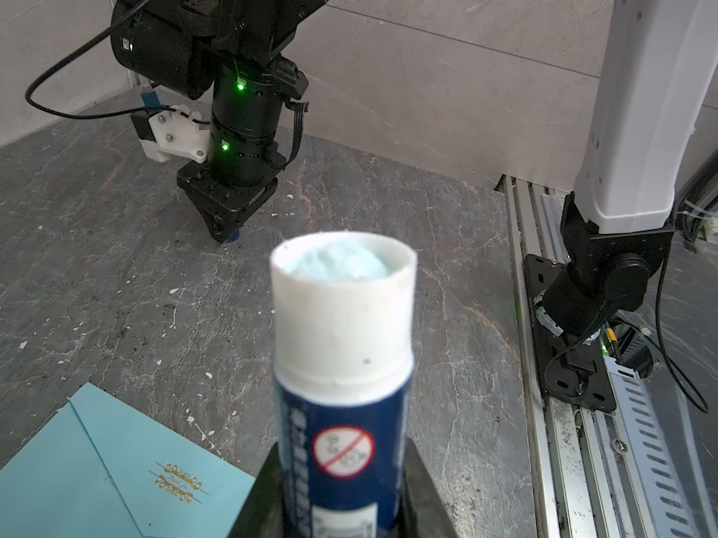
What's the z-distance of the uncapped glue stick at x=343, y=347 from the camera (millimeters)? 51
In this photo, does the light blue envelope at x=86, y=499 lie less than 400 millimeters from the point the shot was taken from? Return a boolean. true
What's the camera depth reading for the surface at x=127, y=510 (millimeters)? 230
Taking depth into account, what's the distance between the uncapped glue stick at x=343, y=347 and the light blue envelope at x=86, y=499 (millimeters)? 287
